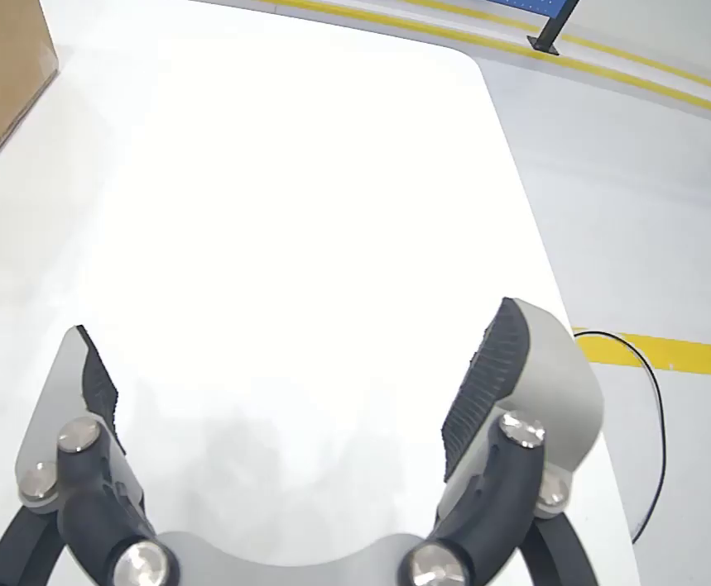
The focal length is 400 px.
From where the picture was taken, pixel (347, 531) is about 183 mm away.
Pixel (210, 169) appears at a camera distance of 266 mm.
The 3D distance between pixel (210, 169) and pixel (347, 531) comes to 229 mm.
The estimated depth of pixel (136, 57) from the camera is 309 mm.
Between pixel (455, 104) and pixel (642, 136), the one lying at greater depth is pixel (642, 136).
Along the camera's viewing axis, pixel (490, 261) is 285 mm out.
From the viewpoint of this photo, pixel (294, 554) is 174 mm away.
